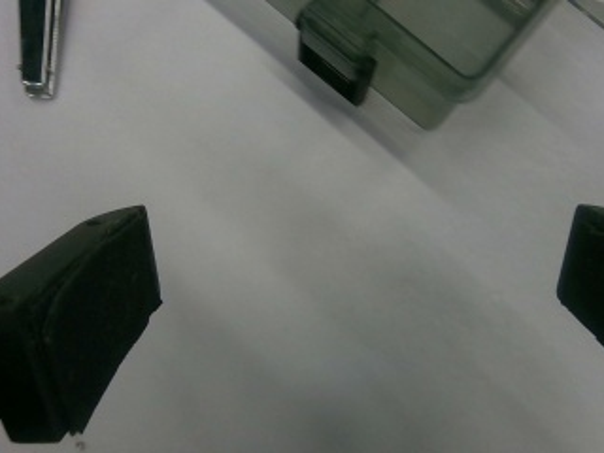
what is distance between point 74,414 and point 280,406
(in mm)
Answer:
Close to 79 mm.
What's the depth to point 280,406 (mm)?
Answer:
Estimated at 132 mm.
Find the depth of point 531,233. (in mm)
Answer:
135 mm, roughly.
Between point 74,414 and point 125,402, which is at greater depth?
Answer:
Point 125,402 is the more distant one.
